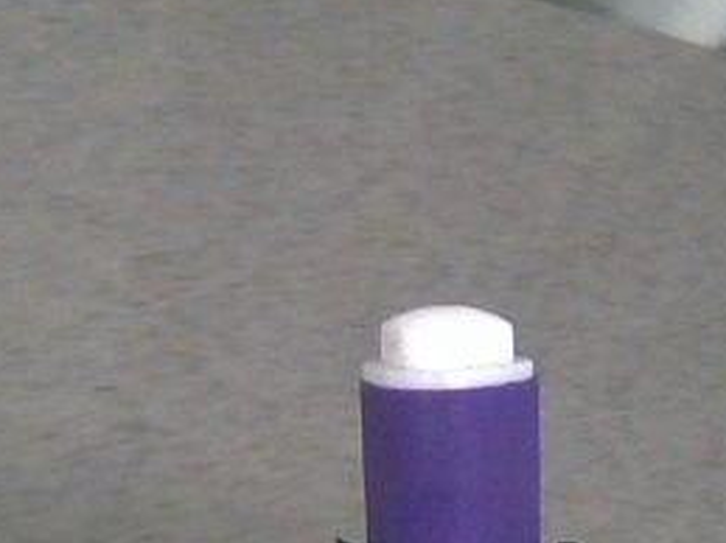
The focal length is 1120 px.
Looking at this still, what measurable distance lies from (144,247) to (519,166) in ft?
0.570

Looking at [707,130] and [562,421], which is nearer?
[562,421]

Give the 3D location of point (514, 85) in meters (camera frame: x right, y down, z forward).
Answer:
(0.069, -0.084, 0.519)

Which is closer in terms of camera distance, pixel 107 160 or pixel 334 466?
pixel 334 466

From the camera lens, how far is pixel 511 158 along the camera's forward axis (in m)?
0.491

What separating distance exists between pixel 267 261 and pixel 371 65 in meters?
0.122

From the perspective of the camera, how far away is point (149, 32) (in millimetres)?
464

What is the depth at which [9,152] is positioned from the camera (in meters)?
0.409

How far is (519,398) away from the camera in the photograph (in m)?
0.091

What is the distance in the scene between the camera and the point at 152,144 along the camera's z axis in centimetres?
43.2

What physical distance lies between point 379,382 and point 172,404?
289mm

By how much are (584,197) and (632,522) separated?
151mm

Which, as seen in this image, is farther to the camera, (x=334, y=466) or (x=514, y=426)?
(x=334, y=466)

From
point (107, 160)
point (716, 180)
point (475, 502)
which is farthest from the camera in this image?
point (716, 180)

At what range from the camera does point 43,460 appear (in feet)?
1.138

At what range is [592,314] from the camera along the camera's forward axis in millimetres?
455

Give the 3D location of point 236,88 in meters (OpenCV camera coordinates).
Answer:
(-0.052, -0.075, 0.463)

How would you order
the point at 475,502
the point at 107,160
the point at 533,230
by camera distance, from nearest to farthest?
the point at 475,502 → the point at 107,160 → the point at 533,230

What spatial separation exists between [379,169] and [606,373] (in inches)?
4.83

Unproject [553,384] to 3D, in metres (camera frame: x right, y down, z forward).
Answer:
(0.073, 0.044, 0.430)

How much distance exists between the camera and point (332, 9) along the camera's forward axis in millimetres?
508

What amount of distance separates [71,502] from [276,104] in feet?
0.633

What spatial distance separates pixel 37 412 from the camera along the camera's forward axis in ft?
1.166
